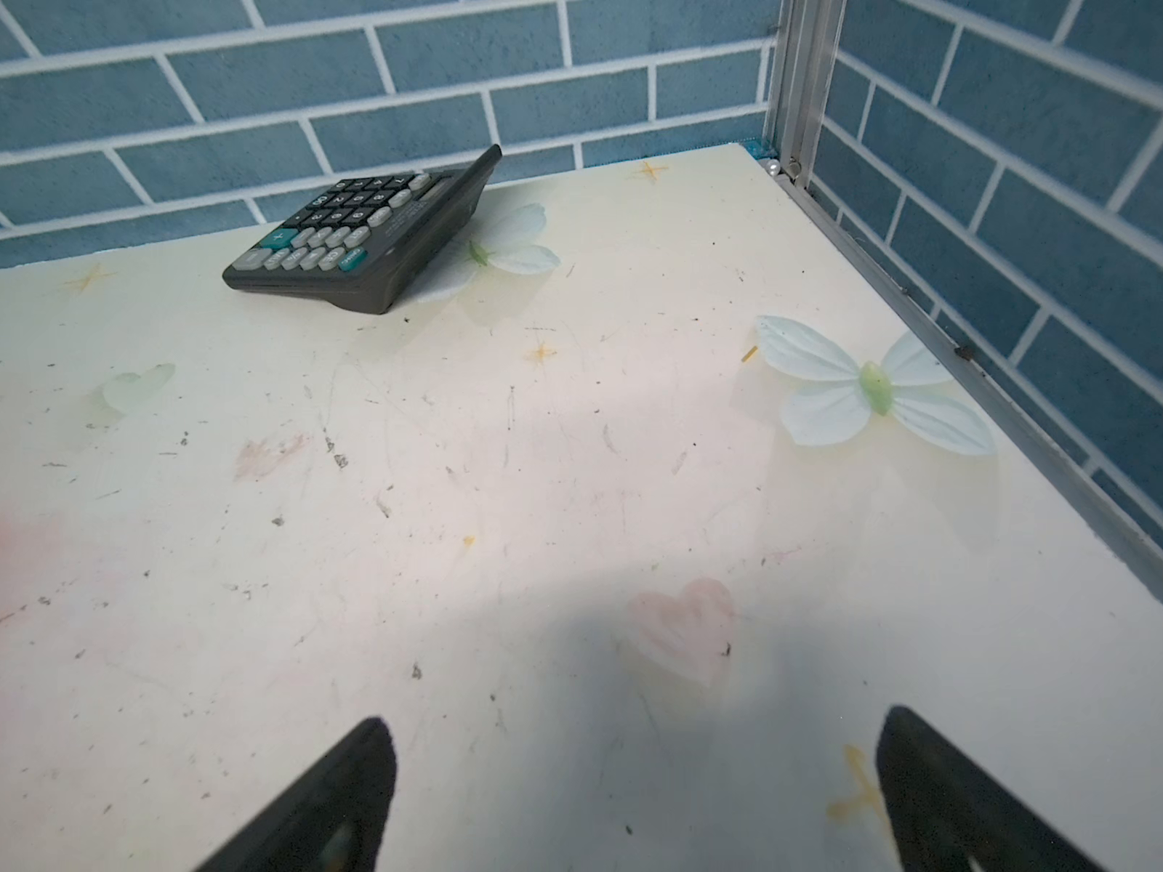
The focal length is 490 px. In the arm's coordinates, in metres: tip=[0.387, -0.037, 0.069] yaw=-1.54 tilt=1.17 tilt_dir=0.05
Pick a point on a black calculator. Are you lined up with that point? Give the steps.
Black calculator: at (347, 252)
Spot straight below the gripper: (636, 785)
Gap right in the image ≈ -0.161 m
Gap up in the image ≈ 0.240 m
Image right, in the arm's axes = (cos(yaw), sin(yaw)) = (cos(-1.54), sin(-1.54)) = (0.031, -1.000)
Image up, in the arm's axes = (-sin(yaw), cos(yaw)) = (1.000, 0.031)
Move = gap right * image right + gap up * image up = -0.161 * (0.031, -1.000) + 0.240 * (1.000, 0.031) = (0.235, 0.168) m
Goal = tip + move = (0.387, -0.037) + (0.235, 0.168) = (0.622, 0.131) m
Distance to move = sqrt(0.235^2 + 0.168^2) = 0.289 m
Lined up (within 0.02 m)? 0.289 >= 0.02, so no
